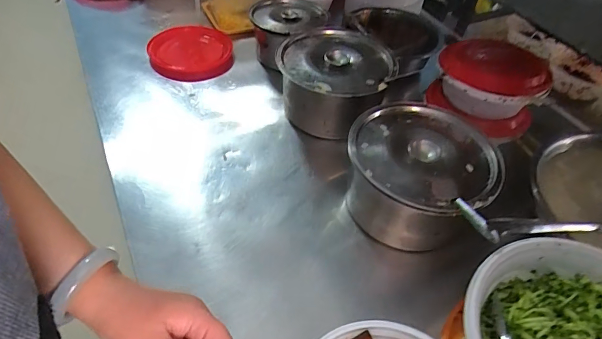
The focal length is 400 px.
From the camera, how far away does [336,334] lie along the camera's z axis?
35.5 cm

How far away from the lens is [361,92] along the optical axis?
597mm

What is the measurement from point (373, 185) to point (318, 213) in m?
0.11

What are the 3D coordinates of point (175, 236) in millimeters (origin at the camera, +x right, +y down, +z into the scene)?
(-167, 88, 530)

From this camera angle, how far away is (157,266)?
50.3 centimetres

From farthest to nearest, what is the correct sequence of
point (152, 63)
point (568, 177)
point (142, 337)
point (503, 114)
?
1. point (152, 63)
2. point (503, 114)
3. point (568, 177)
4. point (142, 337)

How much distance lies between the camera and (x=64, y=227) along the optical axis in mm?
330

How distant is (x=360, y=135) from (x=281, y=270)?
20.8 centimetres

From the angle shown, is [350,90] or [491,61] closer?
[350,90]

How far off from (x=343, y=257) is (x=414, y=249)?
96 millimetres

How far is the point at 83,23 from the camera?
3.257ft

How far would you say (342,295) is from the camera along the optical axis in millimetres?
507

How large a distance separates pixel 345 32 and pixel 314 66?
124 millimetres

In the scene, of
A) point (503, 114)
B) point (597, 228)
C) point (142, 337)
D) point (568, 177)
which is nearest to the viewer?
point (142, 337)

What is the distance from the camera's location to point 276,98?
764mm

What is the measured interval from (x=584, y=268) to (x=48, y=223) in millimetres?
535

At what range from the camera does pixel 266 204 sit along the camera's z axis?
56.6 centimetres

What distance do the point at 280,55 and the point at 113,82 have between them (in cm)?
35.1

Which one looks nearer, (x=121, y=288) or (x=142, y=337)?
(x=142, y=337)

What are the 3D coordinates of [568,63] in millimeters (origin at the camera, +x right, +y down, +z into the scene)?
(652, -260, 976)

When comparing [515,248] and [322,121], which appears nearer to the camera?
[515,248]

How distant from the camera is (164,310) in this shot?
1.033ft

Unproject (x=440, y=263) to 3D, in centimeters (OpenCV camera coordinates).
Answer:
(19.8, 13.3, 56.6)
